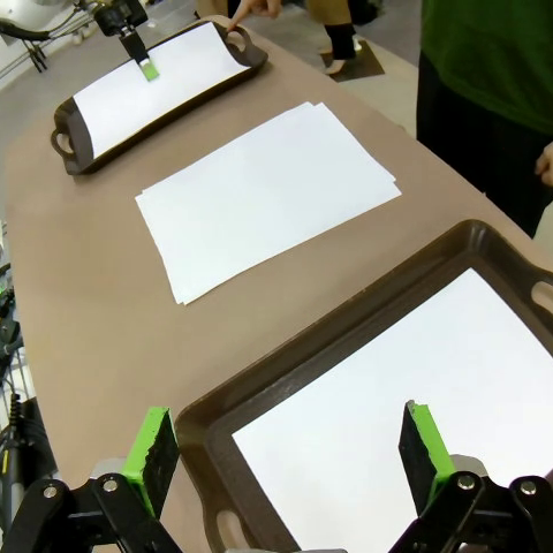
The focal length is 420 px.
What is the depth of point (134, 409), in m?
0.42
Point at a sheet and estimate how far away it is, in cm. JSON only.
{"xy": [297, 175], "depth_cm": 52.2}
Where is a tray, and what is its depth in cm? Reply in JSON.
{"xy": [226, 483], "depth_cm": 35.7}
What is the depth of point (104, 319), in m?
0.48
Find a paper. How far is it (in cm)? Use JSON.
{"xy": [461, 356], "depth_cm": 36.6}
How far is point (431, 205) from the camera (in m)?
0.46
